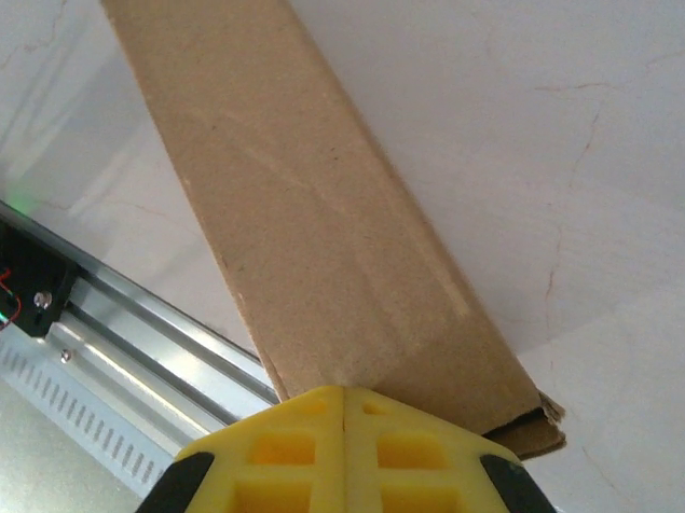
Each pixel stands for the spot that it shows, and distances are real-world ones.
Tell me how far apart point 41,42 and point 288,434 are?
1.586 feet

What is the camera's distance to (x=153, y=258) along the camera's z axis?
31.9 centimetres

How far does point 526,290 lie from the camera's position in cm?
22.9

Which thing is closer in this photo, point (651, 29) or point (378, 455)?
point (378, 455)

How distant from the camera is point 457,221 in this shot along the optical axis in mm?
246

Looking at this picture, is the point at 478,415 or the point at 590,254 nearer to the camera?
the point at 478,415

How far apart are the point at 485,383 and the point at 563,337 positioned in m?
0.149

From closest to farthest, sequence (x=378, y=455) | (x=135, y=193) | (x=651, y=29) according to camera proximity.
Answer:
1. (x=378, y=455)
2. (x=651, y=29)
3. (x=135, y=193)

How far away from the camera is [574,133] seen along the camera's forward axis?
23.0cm

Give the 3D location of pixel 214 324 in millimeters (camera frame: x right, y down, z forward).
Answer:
(-89, 48, 293)

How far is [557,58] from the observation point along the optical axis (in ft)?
0.777

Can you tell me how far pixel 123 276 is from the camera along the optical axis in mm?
327

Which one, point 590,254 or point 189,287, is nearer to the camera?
point 590,254

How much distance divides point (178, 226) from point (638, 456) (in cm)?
31.1

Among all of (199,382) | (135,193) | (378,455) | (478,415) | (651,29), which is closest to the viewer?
(378,455)

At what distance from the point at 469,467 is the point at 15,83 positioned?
20.23 inches

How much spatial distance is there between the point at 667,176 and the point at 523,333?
107 mm

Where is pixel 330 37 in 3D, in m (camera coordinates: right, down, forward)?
(-0.008, -0.150, 0.288)

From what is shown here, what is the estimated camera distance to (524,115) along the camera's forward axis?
0.240m

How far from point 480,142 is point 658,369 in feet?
0.485

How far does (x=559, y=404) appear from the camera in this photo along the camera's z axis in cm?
21.7

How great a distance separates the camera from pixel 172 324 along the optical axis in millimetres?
306

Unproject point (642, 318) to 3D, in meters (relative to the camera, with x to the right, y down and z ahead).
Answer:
(0.149, 0.031, 0.210)
